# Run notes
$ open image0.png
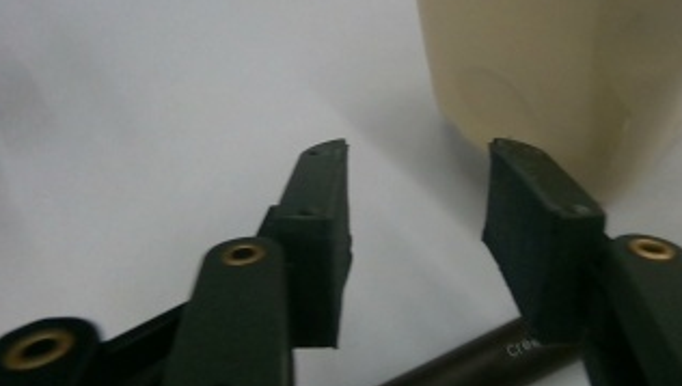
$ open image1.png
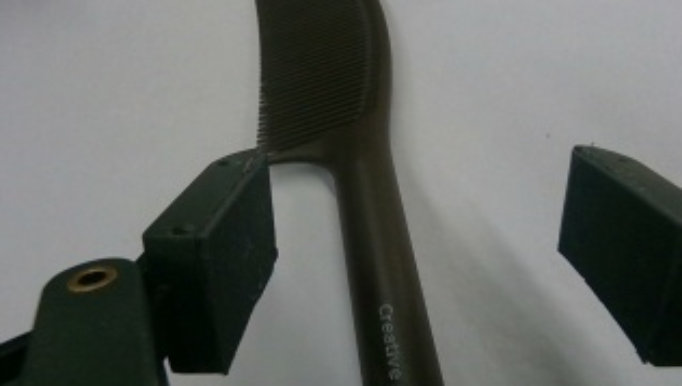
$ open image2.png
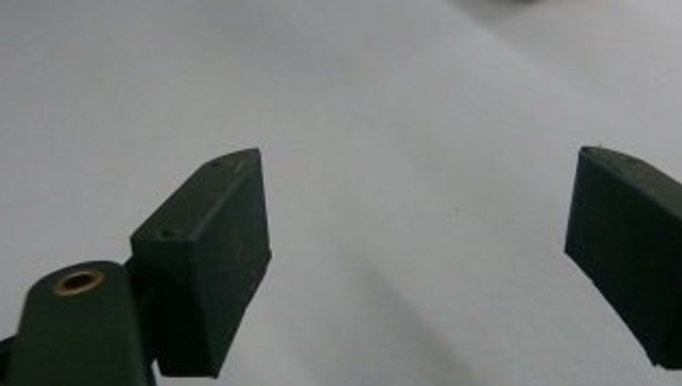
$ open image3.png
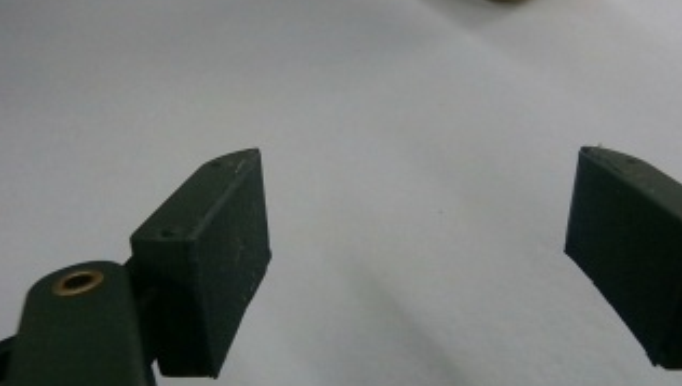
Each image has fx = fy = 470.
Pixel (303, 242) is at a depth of 17.3 cm.
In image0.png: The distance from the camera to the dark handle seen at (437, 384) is 13.4 cm.
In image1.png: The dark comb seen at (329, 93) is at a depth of 16.4 cm.
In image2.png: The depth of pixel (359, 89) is 21.4 cm.
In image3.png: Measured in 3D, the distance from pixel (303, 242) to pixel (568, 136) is 12.7 cm.
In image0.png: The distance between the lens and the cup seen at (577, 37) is 9.7 cm.
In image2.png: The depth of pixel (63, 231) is 17.2 cm.
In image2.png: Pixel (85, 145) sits 19.4 cm from the camera.
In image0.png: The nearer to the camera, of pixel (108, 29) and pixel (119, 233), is pixel (119, 233).
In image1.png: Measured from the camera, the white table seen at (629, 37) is 15.5 cm away.
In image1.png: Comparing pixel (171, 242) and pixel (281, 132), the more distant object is pixel (281, 132).
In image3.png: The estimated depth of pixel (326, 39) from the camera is 24.3 cm.
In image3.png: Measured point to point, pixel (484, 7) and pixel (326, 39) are 9.6 cm apart.
